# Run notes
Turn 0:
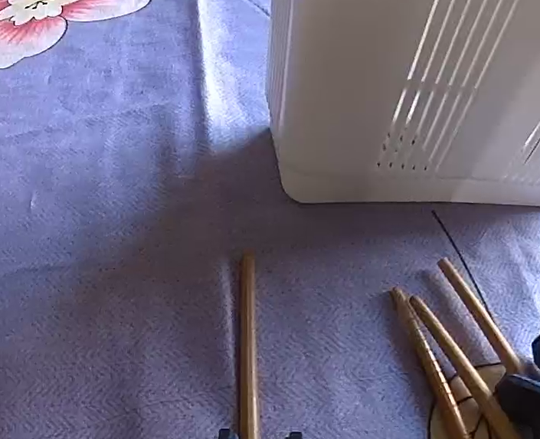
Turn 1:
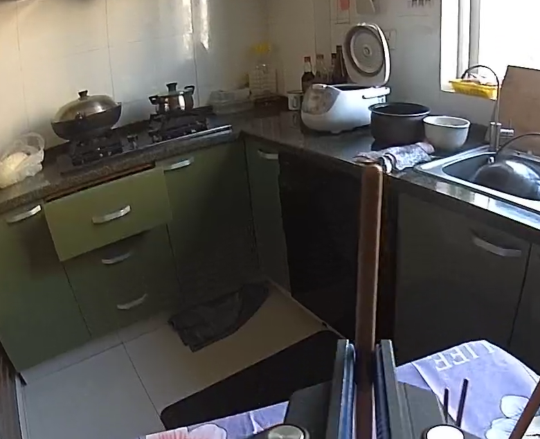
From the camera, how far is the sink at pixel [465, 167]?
1.134 m
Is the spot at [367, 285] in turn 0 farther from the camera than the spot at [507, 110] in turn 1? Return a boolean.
false
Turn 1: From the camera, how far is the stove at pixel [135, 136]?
1.824 m
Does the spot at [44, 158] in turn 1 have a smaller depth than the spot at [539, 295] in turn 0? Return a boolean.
false
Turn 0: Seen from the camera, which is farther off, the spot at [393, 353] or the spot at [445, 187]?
the spot at [445, 187]
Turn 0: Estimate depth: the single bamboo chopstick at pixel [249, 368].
0.129 m
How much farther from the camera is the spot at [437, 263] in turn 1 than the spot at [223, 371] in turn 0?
0.895 m
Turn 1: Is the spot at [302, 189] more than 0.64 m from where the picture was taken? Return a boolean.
true
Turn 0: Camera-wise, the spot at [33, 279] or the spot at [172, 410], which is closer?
the spot at [172, 410]
